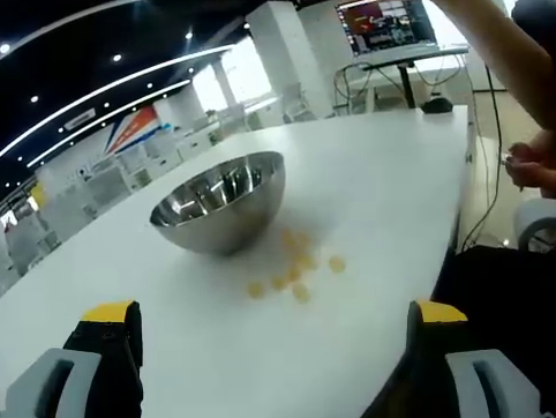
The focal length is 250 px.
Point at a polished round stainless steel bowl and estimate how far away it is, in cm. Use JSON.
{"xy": [215, 213], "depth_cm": 23.8}
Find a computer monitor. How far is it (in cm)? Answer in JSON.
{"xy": [376, 27], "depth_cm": 70.3}
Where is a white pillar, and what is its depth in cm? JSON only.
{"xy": [277, 28], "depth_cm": 369.2}
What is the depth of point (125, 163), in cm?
212.9
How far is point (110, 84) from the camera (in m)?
3.900
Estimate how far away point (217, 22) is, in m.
3.812
